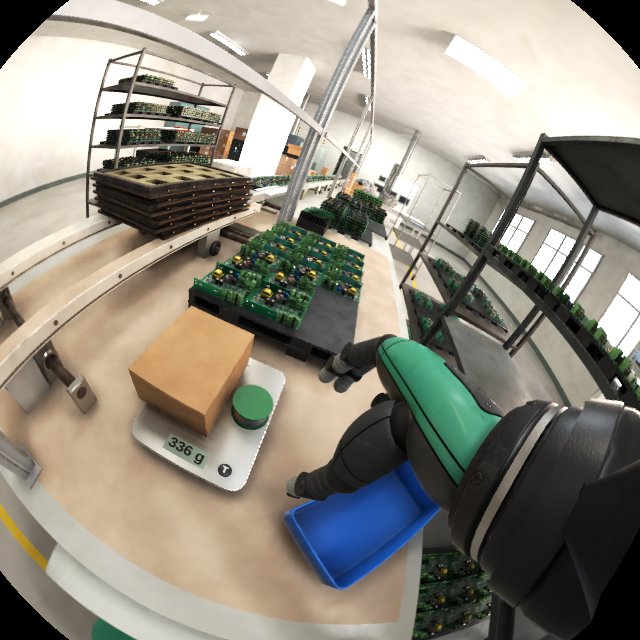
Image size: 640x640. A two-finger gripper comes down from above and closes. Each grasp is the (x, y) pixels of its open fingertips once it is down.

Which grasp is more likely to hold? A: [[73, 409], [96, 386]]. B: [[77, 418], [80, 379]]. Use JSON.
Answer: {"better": "A", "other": "blocked"}

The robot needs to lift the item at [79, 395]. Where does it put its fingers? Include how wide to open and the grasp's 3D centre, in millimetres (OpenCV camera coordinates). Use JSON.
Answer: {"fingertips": [[65, 414], [100, 378]], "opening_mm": 80, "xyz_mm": [-324, 104, 211]}

